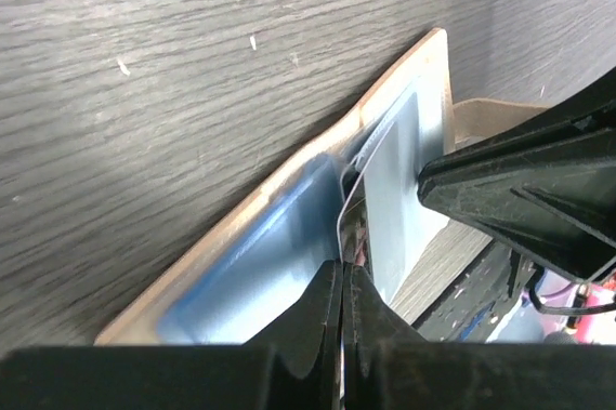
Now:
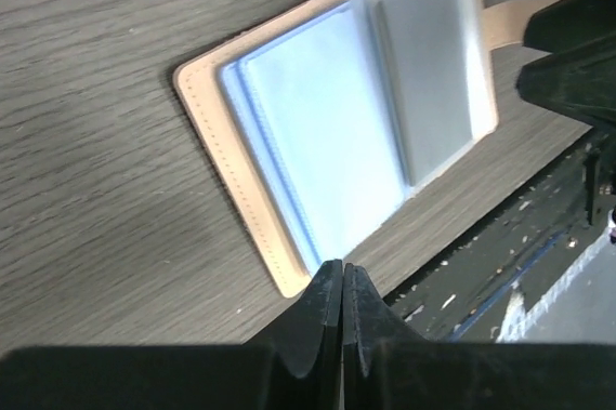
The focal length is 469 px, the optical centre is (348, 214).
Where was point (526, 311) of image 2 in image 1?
hidden
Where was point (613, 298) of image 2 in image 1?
hidden
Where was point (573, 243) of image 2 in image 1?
[494, 319]
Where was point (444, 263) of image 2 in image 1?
hidden
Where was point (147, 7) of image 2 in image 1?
[45, 162]
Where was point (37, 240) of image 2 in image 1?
out of view
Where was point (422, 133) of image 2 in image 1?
[381, 257]
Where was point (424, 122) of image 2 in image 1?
[384, 245]
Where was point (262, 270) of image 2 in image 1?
out of view
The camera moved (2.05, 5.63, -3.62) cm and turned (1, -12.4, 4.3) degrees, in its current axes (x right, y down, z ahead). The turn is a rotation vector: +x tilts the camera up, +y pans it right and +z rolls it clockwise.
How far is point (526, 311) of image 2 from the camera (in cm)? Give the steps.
Match in image 1: hidden, so can't triangulate
Depth ~ 36.9 cm
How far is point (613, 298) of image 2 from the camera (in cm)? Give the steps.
Match in image 1: hidden, so can't triangulate
Depth ~ 52.2 cm
